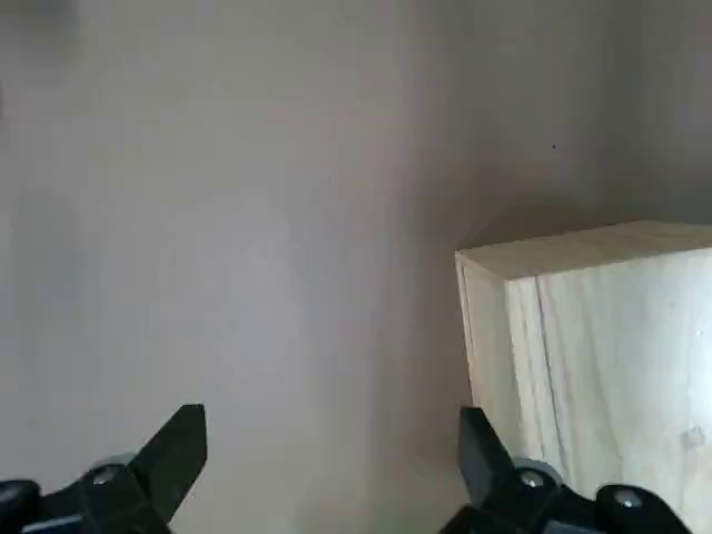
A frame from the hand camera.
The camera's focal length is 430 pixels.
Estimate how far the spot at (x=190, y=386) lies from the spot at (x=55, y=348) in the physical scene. 19.9cm
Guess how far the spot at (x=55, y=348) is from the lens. 60.9cm
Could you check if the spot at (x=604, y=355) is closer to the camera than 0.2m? no
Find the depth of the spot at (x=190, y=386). 61.9cm
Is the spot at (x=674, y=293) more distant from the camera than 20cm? yes
